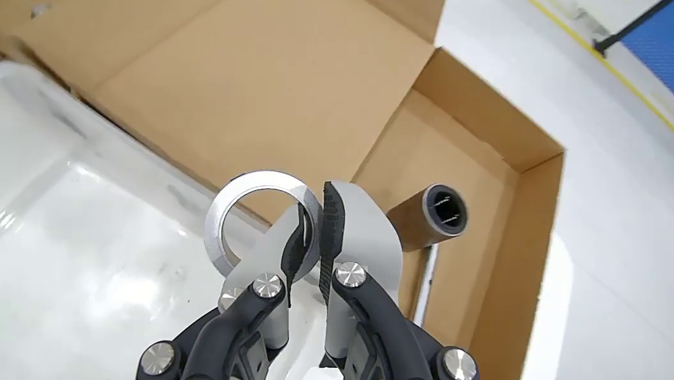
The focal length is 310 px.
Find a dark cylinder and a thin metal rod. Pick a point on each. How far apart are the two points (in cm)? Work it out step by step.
Dark cylinder: at (431, 216), depth ≈ 26.8 cm
Thin metal rod: at (421, 307), depth ≈ 29.8 cm
Difference in the image plane ≈ 9.0 cm
Depth difference = 29.8 − 26.8 = 3.0 cm
Total distance = √(difference in the image plane² + depth difference²) = √(9.0² + 3.0²) = 9.5 cm
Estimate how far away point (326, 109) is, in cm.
28.2
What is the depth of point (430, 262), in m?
0.32
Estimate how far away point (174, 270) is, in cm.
25.9
